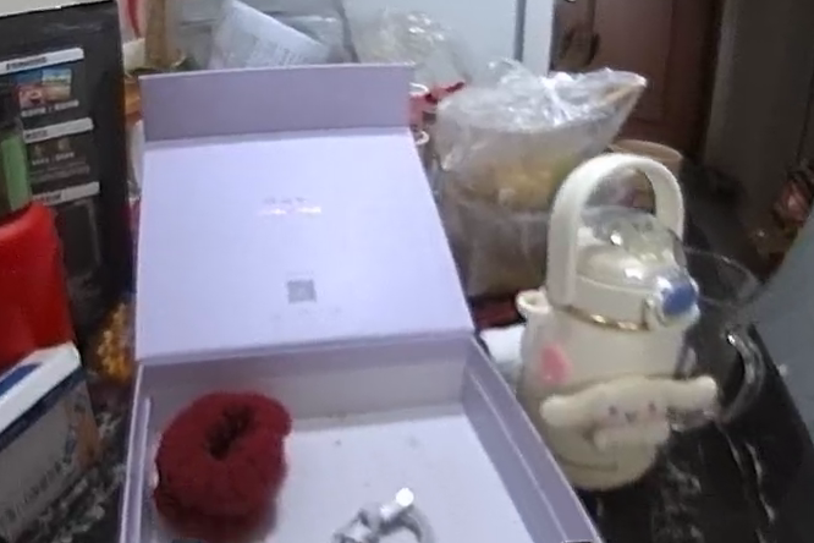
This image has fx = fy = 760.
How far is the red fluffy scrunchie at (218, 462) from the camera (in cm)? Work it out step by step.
Real span ≈ 7.0 cm
Edge pixels: (156, 463), (285, 475)
Apparent span = √((285 − 156)² + (475 − 463)²) = 130 px
Distance = focal length × real span / apparent span = 760 × 7.0 / 130 = 40.9 cm
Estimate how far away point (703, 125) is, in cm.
368.0
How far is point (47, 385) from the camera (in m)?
0.402
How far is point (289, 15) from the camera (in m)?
0.693
